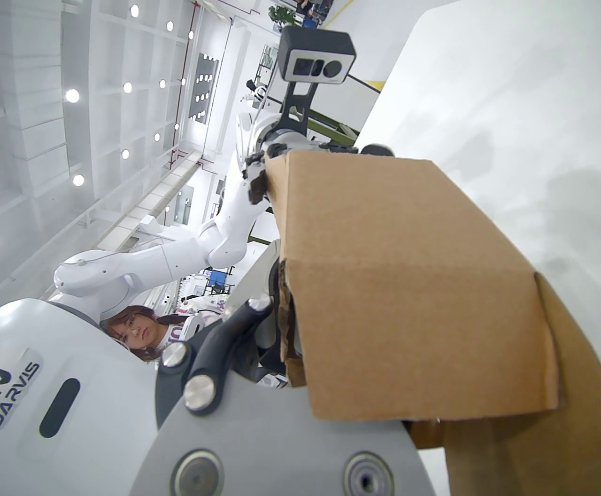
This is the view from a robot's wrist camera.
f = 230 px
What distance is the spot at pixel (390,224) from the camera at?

78 mm

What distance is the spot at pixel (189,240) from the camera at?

490 mm

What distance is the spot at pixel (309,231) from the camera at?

73 mm

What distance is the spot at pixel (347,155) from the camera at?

123 mm

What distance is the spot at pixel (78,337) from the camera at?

302 mm

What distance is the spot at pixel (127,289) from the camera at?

445 mm

